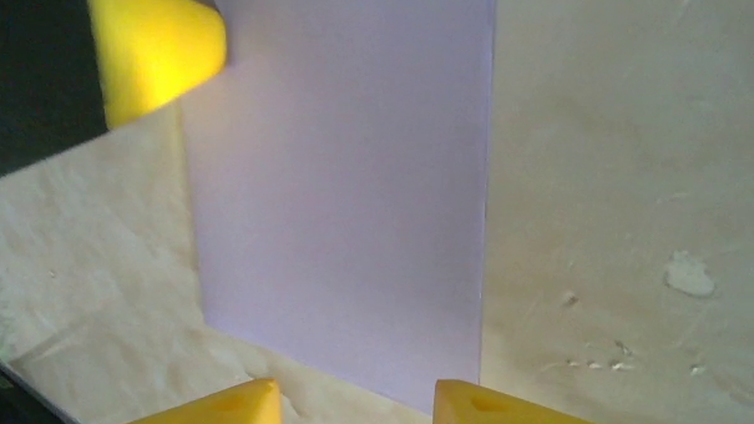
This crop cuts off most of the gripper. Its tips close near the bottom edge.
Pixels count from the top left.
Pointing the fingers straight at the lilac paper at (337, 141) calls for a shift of 0.5 centimeters left and 3.8 centimeters up.
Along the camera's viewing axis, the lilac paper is 11.8 centimeters out.
